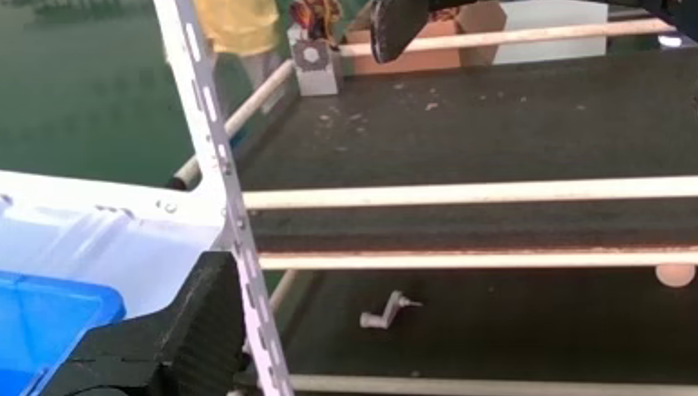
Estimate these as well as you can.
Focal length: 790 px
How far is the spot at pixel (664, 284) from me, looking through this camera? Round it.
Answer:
69 in
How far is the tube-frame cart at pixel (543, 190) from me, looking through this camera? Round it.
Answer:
48 in
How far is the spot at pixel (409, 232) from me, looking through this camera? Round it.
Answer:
51 in
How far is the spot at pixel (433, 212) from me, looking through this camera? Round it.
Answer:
52 in
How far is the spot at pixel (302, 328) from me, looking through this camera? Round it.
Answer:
70 in
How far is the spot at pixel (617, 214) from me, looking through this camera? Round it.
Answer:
48 in
